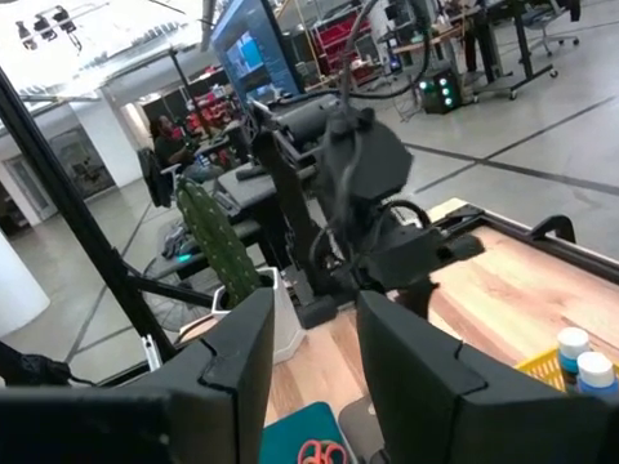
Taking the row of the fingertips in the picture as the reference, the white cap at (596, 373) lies below it.
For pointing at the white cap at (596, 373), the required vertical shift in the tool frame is down.
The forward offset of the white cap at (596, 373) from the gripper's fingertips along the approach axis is 229 mm.
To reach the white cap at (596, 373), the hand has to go right.
